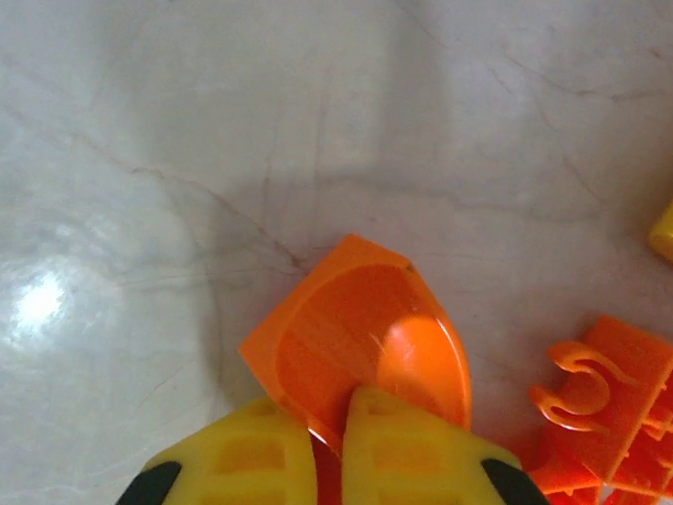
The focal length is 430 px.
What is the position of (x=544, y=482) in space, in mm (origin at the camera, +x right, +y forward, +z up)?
(50, 105, -56)

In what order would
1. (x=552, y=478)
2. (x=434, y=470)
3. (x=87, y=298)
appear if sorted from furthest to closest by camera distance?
1. (x=552, y=478)
2. (x=87, y=298)
3. (x=434, y=470)

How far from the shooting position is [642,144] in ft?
0.323

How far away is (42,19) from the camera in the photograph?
7.0 centimetres

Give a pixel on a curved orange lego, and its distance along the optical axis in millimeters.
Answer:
(348, 327), 83 millimeters

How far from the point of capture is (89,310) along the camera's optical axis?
0.083 metres

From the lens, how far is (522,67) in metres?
0.089

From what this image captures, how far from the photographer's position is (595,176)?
98 millimetres

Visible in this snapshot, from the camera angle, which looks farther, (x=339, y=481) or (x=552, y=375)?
(x=552, y=375)

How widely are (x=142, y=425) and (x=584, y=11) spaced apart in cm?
12.6

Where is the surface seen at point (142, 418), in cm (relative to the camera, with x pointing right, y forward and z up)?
(-4.2, 9.1, -3.6)

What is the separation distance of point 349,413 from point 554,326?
6.0 cm

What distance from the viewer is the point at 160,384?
0.295 ft

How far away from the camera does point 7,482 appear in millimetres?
89

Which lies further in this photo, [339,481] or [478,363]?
[478,363]

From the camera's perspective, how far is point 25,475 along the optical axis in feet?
0.292

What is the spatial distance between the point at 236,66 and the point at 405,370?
0.219 feet

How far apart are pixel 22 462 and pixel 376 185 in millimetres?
94
